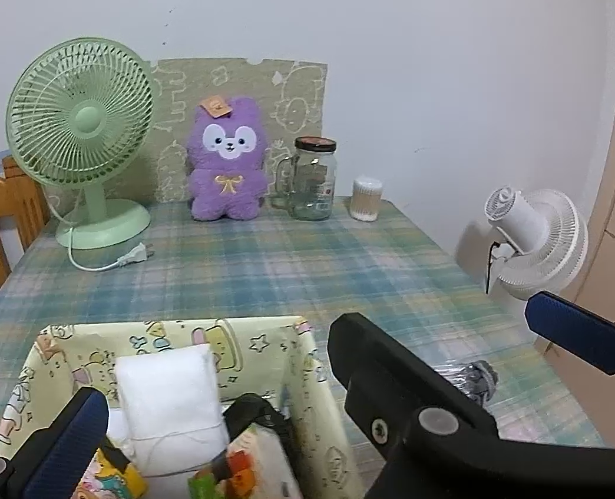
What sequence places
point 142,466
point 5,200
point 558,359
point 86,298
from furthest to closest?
point 558,359, point 5,200, point 86,298, point 142,466

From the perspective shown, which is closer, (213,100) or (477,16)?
(213,100)

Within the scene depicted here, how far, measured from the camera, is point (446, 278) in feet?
1.725

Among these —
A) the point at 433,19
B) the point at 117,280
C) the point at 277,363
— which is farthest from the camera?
the point at 433,19

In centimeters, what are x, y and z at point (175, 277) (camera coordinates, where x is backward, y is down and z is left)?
(-45.2, 3.5, 17.2)

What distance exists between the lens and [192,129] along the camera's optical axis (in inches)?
23.25

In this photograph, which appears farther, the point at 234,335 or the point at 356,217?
the point at 356,217

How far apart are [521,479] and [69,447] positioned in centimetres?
10.2

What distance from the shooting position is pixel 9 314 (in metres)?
0.337

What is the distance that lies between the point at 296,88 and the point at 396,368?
2.193 feet

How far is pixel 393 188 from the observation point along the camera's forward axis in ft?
2.660

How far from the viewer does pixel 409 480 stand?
0.146 ft

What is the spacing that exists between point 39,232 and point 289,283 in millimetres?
517

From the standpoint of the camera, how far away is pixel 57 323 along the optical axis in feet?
1.123

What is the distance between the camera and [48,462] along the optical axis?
58 mm

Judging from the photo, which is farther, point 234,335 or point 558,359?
point 558,359

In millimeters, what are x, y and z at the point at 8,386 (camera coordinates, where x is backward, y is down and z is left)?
(-248, 131, 292)

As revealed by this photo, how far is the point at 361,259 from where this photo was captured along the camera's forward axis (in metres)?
0.549

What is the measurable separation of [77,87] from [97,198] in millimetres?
214

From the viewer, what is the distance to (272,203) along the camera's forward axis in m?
0.709

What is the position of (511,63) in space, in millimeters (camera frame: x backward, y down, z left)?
(-731, -481, -534)

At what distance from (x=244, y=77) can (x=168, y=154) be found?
0.675 feet

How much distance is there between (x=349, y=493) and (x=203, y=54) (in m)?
0.666
